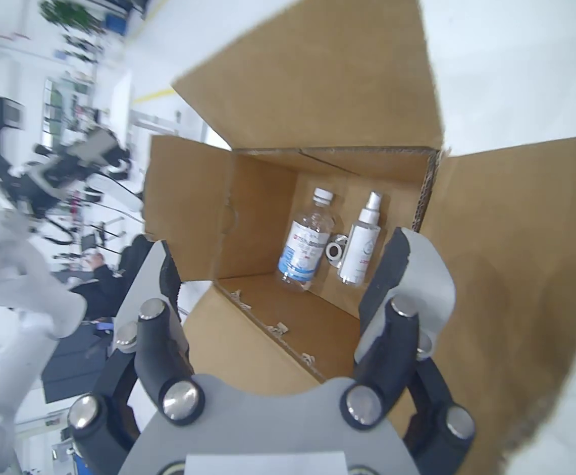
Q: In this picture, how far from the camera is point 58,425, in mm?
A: around 4305 mm
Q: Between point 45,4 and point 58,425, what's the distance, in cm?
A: around 850.7 cm
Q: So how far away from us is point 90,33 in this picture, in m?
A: around 4.640 m
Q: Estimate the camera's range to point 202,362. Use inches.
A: around 13.2 in
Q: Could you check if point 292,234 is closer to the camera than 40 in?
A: yes
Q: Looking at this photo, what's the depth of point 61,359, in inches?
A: around 164.0 in
